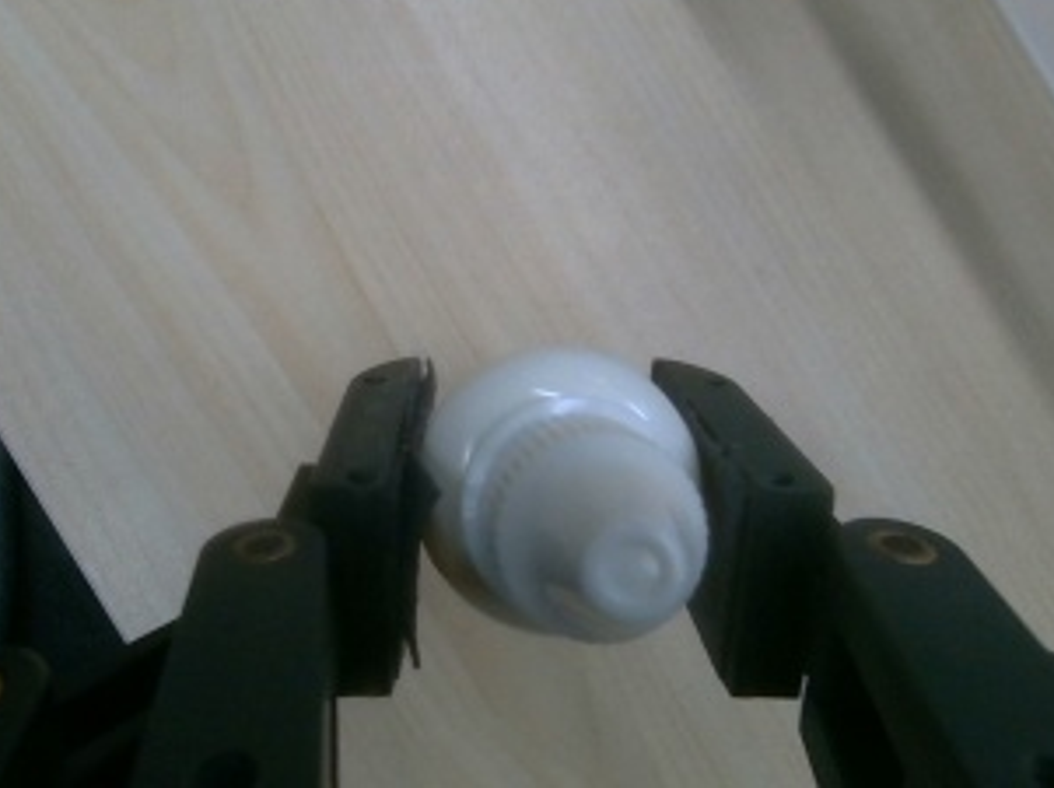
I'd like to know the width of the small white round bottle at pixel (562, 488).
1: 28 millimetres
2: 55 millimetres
1

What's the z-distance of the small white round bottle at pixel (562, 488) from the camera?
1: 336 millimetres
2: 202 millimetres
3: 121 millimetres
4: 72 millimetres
4

